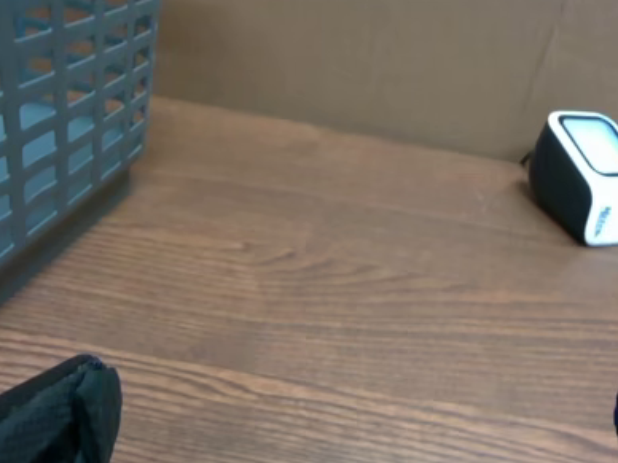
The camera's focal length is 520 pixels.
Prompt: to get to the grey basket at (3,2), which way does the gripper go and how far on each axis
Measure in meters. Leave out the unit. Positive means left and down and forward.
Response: (0.152, -0.053, 0.165)

